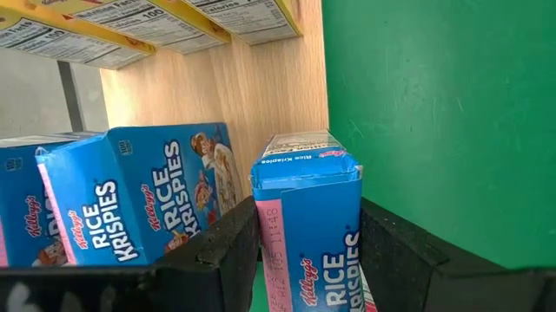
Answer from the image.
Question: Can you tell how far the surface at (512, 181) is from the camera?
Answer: 321 mm

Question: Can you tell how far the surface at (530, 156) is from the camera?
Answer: 313 mm

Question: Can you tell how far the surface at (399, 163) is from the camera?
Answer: 346 mm

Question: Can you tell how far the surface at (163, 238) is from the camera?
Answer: 132 mm

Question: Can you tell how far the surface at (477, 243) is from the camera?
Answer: 341 mm

